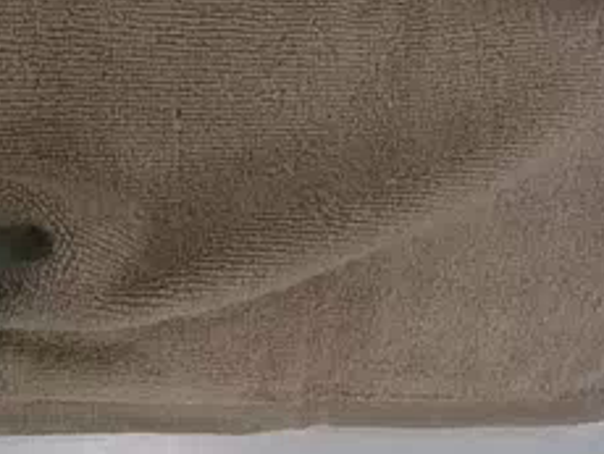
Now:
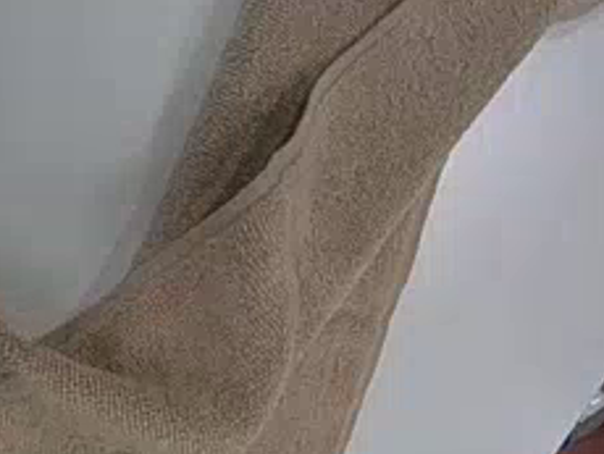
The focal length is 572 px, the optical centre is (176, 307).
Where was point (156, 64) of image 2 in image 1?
out of view
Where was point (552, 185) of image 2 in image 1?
out of view
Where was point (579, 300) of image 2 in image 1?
out of view
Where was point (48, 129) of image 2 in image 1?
out of view
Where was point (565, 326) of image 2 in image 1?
out of view
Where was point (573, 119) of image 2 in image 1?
out of view
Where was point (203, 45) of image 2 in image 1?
out of view
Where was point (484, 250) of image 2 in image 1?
out of view
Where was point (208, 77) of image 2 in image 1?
out of view
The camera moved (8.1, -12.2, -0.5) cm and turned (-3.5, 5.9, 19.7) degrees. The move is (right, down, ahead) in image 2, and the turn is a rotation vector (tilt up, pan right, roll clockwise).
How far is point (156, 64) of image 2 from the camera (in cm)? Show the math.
Match in image 1: out of view, so can't triangulate
Depth by eye: about 22.1 cm
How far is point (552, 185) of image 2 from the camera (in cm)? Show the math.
Match in image 1: out of view, so can't triangulate
Depth by eye: about 33.1 cm
